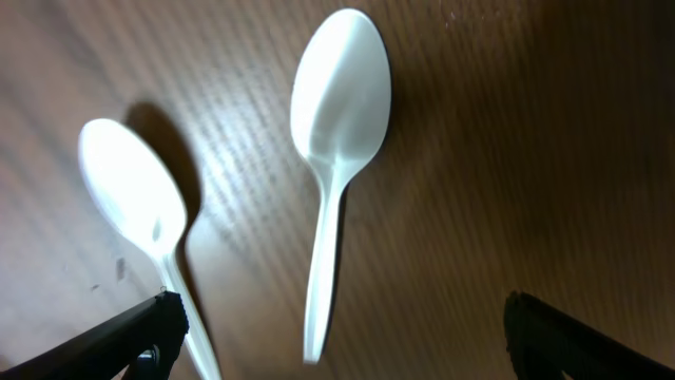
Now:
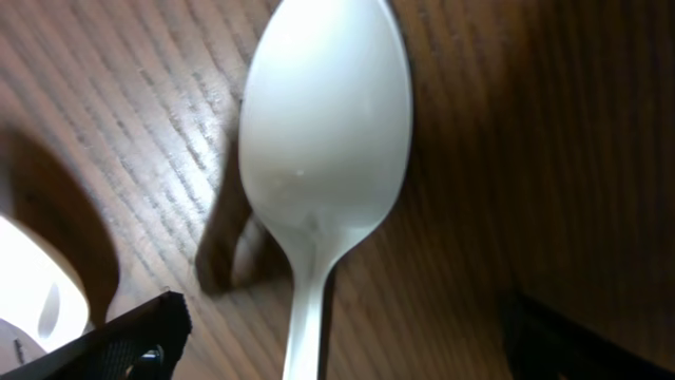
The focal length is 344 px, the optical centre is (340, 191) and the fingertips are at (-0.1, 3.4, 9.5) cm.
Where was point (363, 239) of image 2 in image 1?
[360, 170]
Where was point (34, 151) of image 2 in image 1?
[157, 116]
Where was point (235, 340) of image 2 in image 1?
[276, 252]
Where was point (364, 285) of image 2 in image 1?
[364, 206]
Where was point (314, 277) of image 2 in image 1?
[332, 199]
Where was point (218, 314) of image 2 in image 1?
[266, 231]
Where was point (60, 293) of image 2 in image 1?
[161, 218]
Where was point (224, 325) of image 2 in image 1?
[269, 240]
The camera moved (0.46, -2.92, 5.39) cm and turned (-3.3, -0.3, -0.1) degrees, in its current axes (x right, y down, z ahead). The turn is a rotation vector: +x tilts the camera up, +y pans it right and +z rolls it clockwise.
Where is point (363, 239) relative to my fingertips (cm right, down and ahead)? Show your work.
In image 1: (360, 170)
Lens distortion: small
Corrected for the turn = (360, 170) rotated by (3.3, 0.3, 0.1) degrees = (362, 150)
Parallax in y = 150 - 239 = -89 px
Pixels from centre = 150 - 191 = -41 px
Depth = (focal length * move down - pixels from centre * move ahead) / parallax = (344 * (-2.92) - (-41) * 5.39) / (-89) = (-1004.48 - (-220.99)) / (-89) = -783.49 / (-89) = 8.8 cm
Right of the camera = (x - centre x) * depth / focal length = (363 - 340) * 8.8 / 344 = 0.6 cm
Down from the camera = (y - centre y) * depth / focal length = (239 - 191) * 8.8 / 344 = 1.2 cm
Offset = (right, down, depth) - fingertips = (0.6, 1.2, 8.8) - (-0.1, 3.4, 9.5) = (0.7, -2.2, -0.7) cm
Would the fingertips close on that exact spot? no
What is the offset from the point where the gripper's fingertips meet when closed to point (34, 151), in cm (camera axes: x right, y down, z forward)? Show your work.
In image 1: (157, 116)
Lens distortion: small
Corrected for the turn = (157, 116) rotated by (3.3, 0.3, 0.1) degrees = (157, 95)
Parallax in x = 157 - 34 = 123 px
Pixels from centre = 157 - 340 = -183 px
Depth = (focal length * move right - pixels from centre * move ahead) / parallax = (344 * 0.46 - (-183) * 5.39) / 123 = (158.24 - (-986.37)) / 123 = 1144.61 / 123 = 9.3 cm
Right of the camera ~ -8.4 cm
Down from the camera ~ -1.1 cm
Offset = (right, down, depth) - fingertips = (-8.4, -1.1, 9.3) - (-0.1, 3.4, 9.5) = (-8.3, -4.5, -0.2) cm
Would the fingertips close on that exact spot? no
